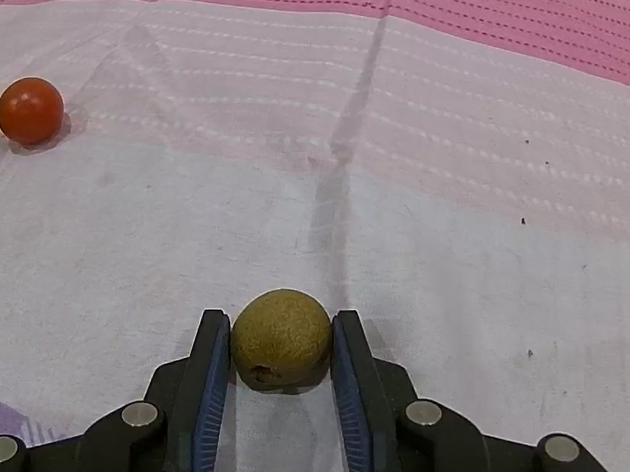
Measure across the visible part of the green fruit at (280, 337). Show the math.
Actual size: about 2.5 cm
Endpoints: (280, 289), (280, 386)
Size in the image = 386 - 289 = 97 px
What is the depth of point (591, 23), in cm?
25.8
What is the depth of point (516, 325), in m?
0.13
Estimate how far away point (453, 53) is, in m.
0.23
